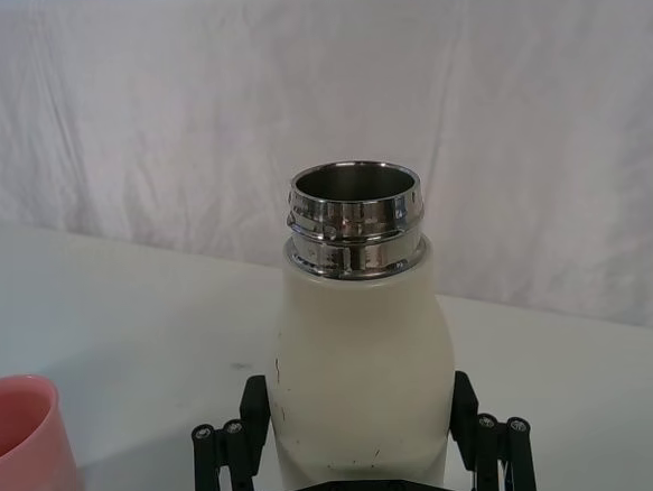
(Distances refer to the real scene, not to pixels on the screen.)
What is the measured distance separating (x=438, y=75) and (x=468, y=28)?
0.049m

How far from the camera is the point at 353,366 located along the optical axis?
0.134m

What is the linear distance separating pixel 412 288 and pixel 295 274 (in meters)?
0.035

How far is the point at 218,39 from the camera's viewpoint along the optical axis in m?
0.501

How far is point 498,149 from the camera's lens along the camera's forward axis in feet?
1.455

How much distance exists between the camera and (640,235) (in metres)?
0.436

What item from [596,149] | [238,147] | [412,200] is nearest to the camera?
[412,200]

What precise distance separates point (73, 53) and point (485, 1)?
51.4cm

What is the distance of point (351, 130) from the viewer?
0.490 meters

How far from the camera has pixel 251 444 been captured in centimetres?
15.1

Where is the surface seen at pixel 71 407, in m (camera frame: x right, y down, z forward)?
(-0.201, 0.127, 0.350)

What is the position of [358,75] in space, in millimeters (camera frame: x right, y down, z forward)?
(34, -179, 461)

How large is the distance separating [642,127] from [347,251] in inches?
16.11

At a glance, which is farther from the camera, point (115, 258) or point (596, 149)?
point (115, 258)

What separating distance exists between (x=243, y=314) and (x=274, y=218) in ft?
0.555

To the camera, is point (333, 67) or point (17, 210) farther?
point (17, 210)

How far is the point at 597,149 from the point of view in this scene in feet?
1.360

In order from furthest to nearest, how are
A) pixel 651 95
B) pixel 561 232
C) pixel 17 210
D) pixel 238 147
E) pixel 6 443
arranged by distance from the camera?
1. pixel 17 210
2. pixel 238 147
3. pixel 561 232
4. pixel 651 95
5. pixel 6 443

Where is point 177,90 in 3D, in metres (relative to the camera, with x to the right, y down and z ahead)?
(-0.184, -0.192, 0.549)

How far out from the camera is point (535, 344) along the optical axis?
15.41 inches

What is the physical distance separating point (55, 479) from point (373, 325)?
0.228 meters

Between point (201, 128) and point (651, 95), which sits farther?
point (201, 128)

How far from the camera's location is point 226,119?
21.31 inches
